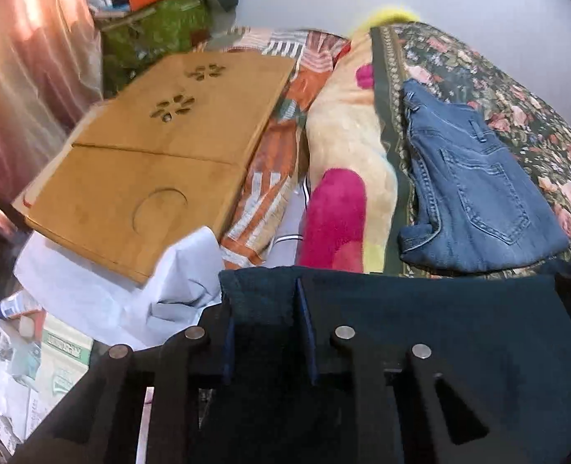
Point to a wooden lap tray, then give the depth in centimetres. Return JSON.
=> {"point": [152, 160], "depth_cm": 28}
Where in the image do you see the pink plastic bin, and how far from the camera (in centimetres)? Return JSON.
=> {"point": null, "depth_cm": null}
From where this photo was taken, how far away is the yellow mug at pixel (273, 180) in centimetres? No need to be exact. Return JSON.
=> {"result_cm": null}
